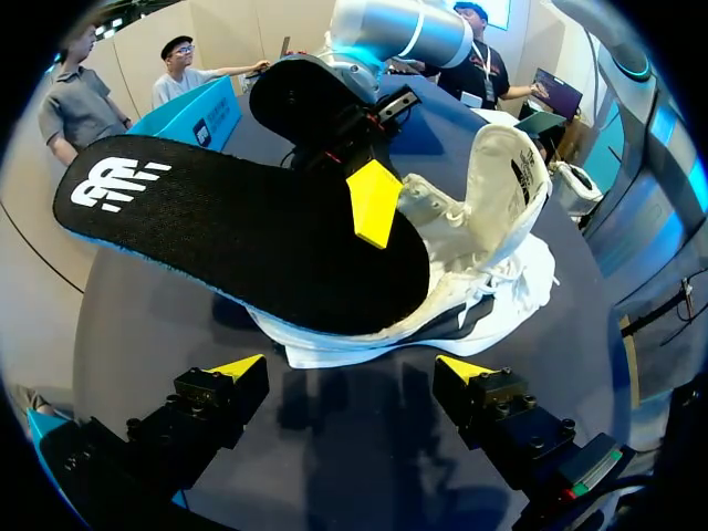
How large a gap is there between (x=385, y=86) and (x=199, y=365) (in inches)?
32.02

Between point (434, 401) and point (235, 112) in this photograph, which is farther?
point (235, 112)

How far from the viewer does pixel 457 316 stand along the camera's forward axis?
0.477 feet

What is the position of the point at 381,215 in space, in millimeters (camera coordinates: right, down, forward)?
(14, -27, 111)

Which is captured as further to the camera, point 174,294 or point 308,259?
point 174,294

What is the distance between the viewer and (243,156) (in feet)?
1.20

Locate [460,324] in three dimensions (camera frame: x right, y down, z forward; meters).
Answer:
(0.077, 0.038, 0.150)

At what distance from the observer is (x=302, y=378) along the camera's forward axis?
187 millimetres

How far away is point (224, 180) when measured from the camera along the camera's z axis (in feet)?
0.25

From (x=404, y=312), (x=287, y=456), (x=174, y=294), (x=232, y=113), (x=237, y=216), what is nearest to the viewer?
(x=237, y=216)

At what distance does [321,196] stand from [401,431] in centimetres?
18.9

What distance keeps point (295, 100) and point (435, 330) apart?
189 mm

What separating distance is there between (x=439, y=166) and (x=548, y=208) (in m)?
0.21

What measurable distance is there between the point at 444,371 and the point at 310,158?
17.2cm

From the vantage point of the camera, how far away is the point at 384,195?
112mm

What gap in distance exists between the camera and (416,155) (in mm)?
345

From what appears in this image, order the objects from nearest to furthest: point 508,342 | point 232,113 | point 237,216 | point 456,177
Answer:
point 237,216 → point 508,342 → point 456,177 → point 232,113

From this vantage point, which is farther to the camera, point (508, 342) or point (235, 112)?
point (235, 112)

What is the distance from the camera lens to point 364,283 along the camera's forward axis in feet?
0.35

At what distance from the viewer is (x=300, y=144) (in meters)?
0.17

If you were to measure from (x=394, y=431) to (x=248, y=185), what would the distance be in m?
0.20

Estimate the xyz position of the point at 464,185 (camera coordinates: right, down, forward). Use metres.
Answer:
(0.168, -0.128, 0.307)

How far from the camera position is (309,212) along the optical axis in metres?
0.10
